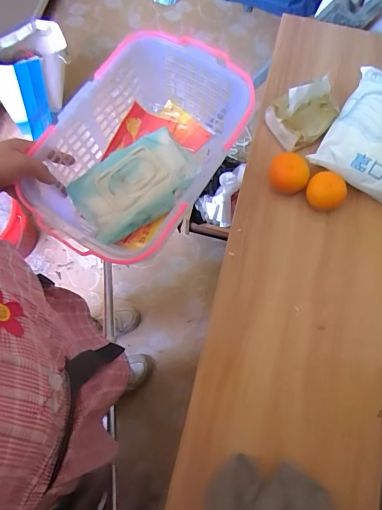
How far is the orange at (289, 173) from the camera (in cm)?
67.8
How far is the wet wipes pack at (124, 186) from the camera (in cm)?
56.4
